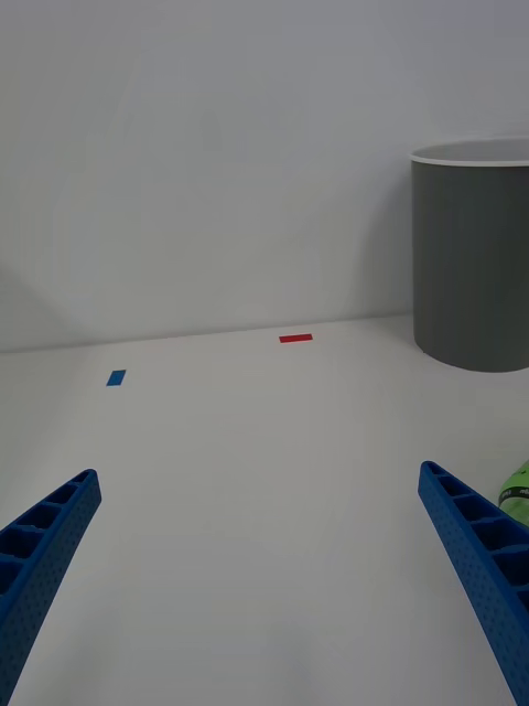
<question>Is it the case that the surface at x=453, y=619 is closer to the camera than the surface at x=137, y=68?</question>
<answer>yep</answer>
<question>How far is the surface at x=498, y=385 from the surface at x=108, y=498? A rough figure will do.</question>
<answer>about 42 cm</answer>
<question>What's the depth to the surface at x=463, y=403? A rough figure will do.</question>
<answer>about 46 cm</answer>
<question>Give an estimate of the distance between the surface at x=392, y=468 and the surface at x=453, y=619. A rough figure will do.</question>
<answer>about 13 cm</answer>
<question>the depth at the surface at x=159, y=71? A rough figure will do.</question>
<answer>about 48 cm</answer>
